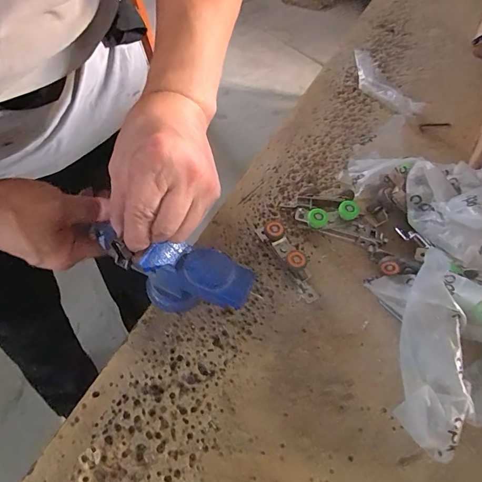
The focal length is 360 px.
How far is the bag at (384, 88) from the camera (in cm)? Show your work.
Edge pixels: (354, 51), (420, 112)
True size: about 14.5 cm
Size in pixels = sqrt((420 - 354)^2 + (112 - 51)^2) = 90 px
Distance = focal length * true size / size in pixels = 360 * 14.5 / 90 = 58.0 cm
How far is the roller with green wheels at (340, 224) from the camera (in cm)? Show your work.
Edge pixels: (281, 205), (387, 242)
True size: about 12.9 cm
Size in pixels = sqrt((387 - 281)^2 + (242 - 205)^2) = 112 px
Distance = focal length * true size / size in pixels = 360 * 12.9 / 112 = 41.5 cm
